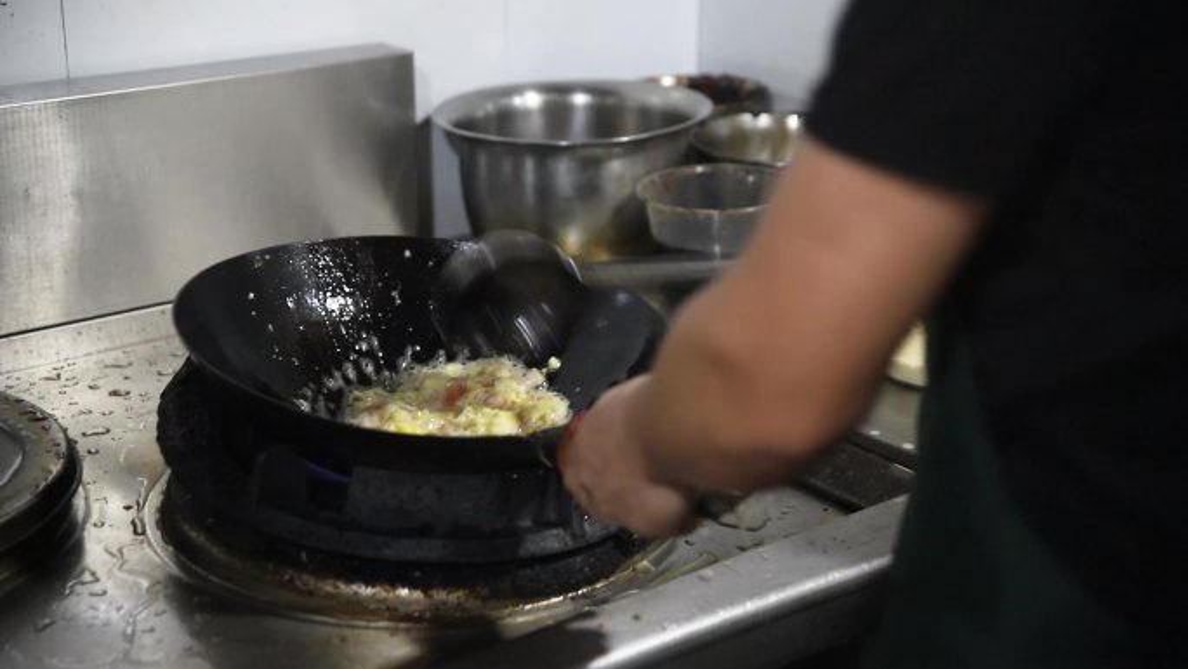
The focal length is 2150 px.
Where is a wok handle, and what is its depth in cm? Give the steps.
Pixel: (700, 504)
Opposite edges: (534, 440), (733, 511)
Size in the image = sqrt((733 - 534)^2 + (511 - 440)^2) = 211 px
Physical size ≈ 13.3 cm
Distance from the camera = focal length * physical size / size in the image = 2150 * 13.3 / 211 = 135.5 cm
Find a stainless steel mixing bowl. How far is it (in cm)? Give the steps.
Pixel: (568, 157)
Opposite edges: (461, 164), (686, 150)
Size in the image = sqrt((686 - 461)^2 + (164 - 150)^2) = 225 px
Physical size ≈ 22.1 cm
Distance from the camera = focal length * physical size / size in the image = 2150 * 22.1 / 225 = 211.2 cm
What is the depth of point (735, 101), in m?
2.368
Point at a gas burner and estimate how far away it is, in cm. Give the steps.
Pixel: (386, 582)
Opposite edges: (162, 556), (636, 588)
Size in the image = sqrt((636 - 162)^2 + (588 - 556)^2) = 475 px
Physical size ≈ 34.4 cm
Distance from the camera = focal length * physical size / size in the image = 2150 * 34.4 / 475 = 155.7 cm
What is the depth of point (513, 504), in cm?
154.5
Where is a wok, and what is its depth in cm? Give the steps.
Pixel: (369, 337)
Opposite edges: (174, 320), (643, 369)
Size in the image = sqrt((643 - 174)^2 + (369 - 320)^2) = 472 px
Physical size ≈ 39.1 cm
Distance from the camera = focal length * physical size / size in the image = 2150 * 39.1 / 472 = 178.1 cm
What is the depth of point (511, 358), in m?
1.807
